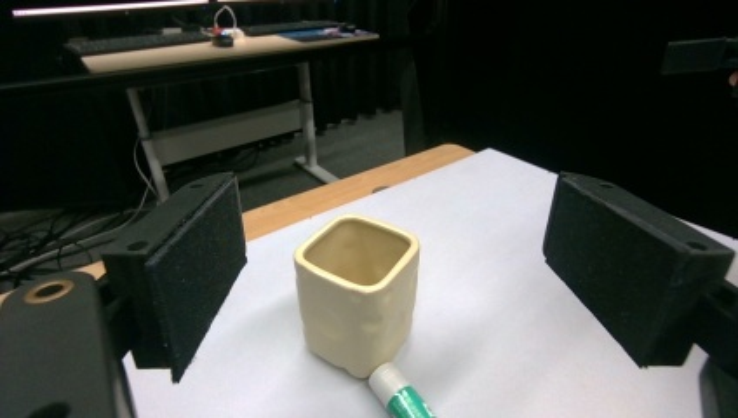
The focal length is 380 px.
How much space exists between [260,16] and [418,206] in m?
1.899

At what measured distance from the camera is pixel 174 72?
3.359ft

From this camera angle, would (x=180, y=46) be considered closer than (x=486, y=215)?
No

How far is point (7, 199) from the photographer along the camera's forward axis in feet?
5.348

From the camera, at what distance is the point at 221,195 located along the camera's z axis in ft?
0.298

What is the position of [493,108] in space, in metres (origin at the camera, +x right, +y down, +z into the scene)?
(0.434, -0.353, 1.320)

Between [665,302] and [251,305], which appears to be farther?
[251,305]

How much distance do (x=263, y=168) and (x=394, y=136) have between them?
0.881 m

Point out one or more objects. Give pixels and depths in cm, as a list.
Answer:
- cup (357,293): 26.1 cm
- glue stick (401,396): 28.0 cm

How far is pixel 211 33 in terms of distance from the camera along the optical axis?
142.0 centimetres

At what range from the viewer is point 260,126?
6.137ft

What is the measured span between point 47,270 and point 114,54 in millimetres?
900

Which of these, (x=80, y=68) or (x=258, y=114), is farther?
(x=258, y=114)

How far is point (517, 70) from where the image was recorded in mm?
1172

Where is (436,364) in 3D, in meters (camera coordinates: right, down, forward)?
(0.059, 0.137, 0.332)

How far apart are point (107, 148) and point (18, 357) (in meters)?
1.820

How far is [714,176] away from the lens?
0.740 meters

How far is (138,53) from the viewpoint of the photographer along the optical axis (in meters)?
1.196
